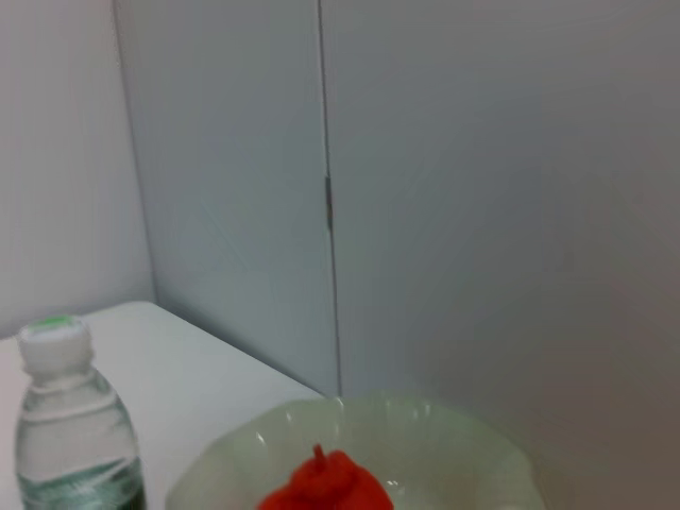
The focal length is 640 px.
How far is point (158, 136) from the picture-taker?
73.2 cm

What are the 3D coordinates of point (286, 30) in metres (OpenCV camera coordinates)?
(-0.046, -0.173, 0.493)

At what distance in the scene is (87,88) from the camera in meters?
0.750

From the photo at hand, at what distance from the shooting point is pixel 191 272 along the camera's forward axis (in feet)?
2.495

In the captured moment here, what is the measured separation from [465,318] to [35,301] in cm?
57.6

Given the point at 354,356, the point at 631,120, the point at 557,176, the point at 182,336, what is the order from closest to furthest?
the point at 631,120, the point at 557,176, the point at 354,356, the point at 182,336

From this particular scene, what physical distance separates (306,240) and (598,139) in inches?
11.12

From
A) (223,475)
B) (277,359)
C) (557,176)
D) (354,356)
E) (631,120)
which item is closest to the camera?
(631,120)

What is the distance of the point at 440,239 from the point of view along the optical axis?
0.422 m

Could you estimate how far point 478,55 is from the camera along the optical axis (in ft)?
1.185

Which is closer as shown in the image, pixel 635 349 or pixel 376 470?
pixel 635 349

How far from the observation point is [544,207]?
354 mm

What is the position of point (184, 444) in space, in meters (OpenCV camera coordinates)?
(-0.133, 0.153, 0.528)

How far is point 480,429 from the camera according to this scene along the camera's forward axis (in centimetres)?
43.0

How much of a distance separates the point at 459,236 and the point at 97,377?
0.226 m

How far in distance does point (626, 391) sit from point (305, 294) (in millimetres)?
297

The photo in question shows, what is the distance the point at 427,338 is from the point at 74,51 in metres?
0.539

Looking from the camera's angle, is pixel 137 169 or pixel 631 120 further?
pixel 137 169

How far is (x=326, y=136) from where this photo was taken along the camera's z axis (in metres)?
0.488

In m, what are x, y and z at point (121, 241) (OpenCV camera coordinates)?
(-0.287, -0.019, 0.823)

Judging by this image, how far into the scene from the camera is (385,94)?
0.427m

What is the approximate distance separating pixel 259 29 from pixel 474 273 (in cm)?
27.0

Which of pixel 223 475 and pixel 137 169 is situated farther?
pixel 137 169
